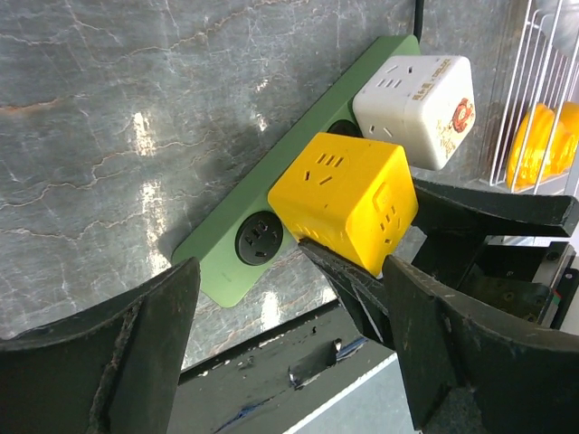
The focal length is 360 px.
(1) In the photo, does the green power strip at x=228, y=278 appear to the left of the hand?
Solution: yep
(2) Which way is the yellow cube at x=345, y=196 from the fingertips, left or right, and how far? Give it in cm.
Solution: My estimate is 2.8 centimeters right.
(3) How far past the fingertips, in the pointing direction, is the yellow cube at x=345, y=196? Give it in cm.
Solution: Looks like 4.4 centimeters.
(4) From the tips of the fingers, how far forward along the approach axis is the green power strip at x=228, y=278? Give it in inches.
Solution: Estimated 1.3 inches.
